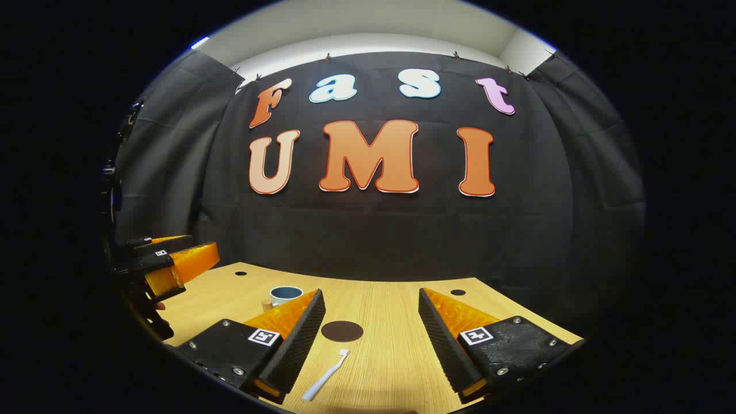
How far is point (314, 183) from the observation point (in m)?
0.68

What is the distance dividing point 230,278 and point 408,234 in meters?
0.71

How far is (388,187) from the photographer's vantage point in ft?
2.08

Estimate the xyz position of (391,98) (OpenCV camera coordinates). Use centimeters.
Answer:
(8.6, -54.0, 62.9)

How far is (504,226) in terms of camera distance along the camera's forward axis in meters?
0.59

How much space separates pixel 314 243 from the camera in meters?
0.70

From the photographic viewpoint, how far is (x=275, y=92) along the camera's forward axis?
2.333 feet

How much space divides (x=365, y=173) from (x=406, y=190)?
0.16 m

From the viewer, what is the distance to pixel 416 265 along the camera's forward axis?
65.6 centimetres

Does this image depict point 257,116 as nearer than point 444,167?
No

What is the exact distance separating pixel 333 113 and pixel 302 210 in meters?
0.48

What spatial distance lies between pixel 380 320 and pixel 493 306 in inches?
13.20

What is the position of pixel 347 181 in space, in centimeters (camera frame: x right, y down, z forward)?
(-8.6, -12.4, 65.4)

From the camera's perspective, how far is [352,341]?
29.9 cm

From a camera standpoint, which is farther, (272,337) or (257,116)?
(257,116)

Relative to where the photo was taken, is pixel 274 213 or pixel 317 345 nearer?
pixel 317 345

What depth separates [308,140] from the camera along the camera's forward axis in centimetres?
67.1

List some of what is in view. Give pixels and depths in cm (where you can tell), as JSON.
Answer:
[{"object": "dark round coaster", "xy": [342, 331], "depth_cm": 33.5}, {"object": "toothbrush", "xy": [326, 376]}]
